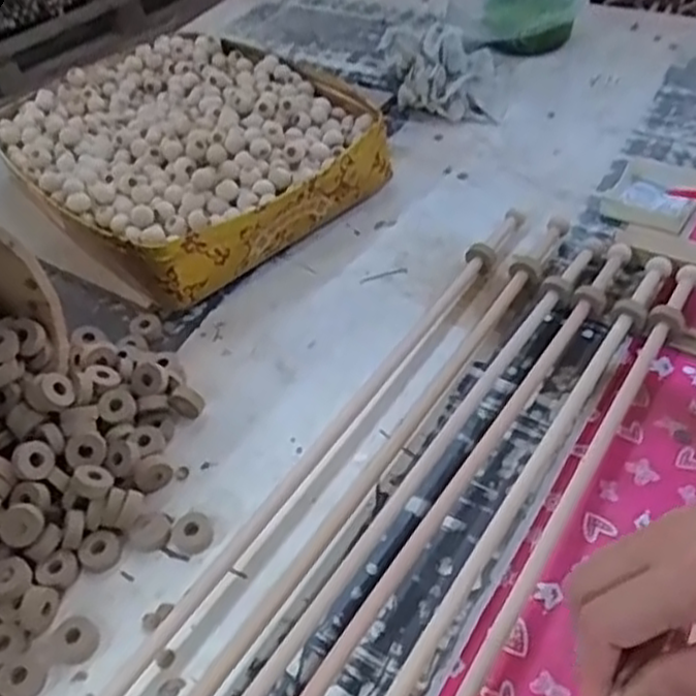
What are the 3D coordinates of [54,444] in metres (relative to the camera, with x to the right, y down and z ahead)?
(-0.197, 0.065, 0.516)

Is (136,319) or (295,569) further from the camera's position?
(136,319)

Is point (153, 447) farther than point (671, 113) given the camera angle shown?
No

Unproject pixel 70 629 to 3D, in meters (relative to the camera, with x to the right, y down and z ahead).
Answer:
(-0.161, 0.163, 0.451)

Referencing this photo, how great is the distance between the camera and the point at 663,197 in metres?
0.678

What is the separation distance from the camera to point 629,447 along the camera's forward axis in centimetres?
50.9

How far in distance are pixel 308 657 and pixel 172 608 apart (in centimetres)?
9.0

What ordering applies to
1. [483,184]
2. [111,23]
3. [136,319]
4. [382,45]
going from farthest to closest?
[111,23] > [382,45] > [483,184] > [136,319]

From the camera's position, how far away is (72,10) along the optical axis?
2513 millimetres

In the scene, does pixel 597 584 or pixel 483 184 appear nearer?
pixel 597 584

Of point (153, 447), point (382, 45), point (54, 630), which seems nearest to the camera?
point (54, 630)

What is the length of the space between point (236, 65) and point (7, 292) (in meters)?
0.416

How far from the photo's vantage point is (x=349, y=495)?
508 millimetres

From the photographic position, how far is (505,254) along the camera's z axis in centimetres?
66.2

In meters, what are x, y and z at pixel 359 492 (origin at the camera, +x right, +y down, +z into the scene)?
(0.008, 0.095, 0.509)

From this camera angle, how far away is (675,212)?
654mm

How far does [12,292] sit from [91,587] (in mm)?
205

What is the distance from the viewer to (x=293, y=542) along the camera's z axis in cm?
49.2

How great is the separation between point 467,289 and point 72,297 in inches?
13.72

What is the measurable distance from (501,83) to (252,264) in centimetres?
36.8

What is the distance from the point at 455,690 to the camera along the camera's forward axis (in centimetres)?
41.2

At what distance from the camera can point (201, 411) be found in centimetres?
56.4

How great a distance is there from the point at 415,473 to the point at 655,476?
15.1 cm
